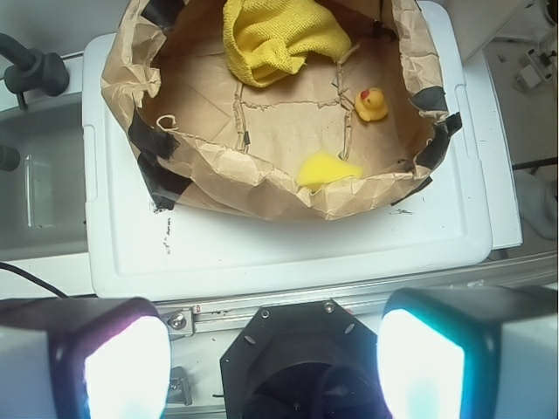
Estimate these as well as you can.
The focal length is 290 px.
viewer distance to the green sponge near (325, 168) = 26.5 centimetres
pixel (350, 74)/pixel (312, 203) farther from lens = pixel (350, 74)
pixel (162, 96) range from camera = 30.6 centimetres
